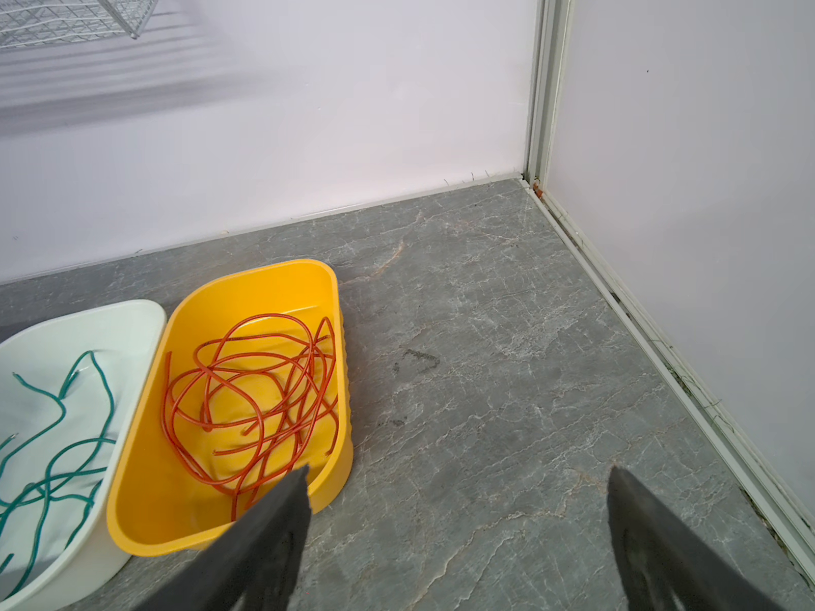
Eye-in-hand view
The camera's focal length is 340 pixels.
### Looking at the wrist camera feed, what's the up/down separation between the yellow plastic tub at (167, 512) and the gripper's pointing line?
down 17.0 cm

### Where along the depth axis is the yellow plastic tub, counting from the camera?
26.1 cm

### how far is the yellow plastic tub off the gripper centerline, left or right?
left 21.9 cm

